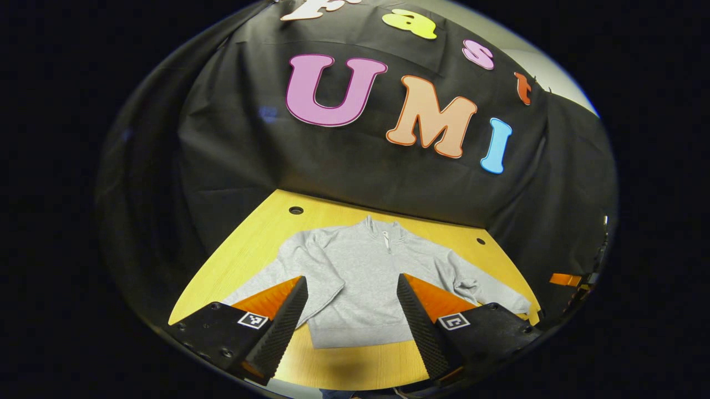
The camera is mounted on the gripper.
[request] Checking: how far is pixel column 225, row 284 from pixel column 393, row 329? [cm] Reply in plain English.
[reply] That's roughly 36.5 centimeters.
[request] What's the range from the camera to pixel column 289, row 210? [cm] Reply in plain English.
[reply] Its depth is about 58.4 centimeters.
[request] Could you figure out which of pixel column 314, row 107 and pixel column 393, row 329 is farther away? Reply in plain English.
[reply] Pixel column 314, row 107 is the more distant one.
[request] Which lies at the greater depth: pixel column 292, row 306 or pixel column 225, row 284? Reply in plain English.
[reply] Pixel column 225, row 284, it's more distant.
